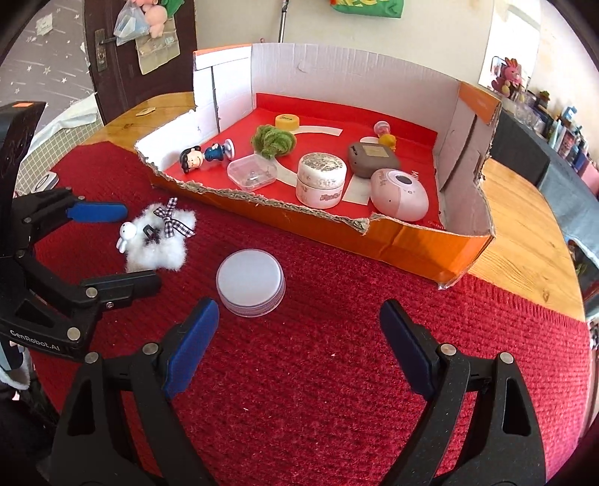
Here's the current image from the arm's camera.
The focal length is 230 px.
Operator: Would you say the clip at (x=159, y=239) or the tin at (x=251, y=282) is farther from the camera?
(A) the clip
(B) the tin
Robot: (A)
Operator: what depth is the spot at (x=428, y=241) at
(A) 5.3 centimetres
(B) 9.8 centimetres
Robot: (B)
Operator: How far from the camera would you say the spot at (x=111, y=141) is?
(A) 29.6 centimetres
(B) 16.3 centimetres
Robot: (A)
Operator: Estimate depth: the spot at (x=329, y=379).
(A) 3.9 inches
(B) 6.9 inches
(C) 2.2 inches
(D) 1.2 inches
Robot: (A)
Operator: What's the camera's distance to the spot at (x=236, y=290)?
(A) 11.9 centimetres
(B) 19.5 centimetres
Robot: (A)
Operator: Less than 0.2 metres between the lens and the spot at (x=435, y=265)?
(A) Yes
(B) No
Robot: (A)
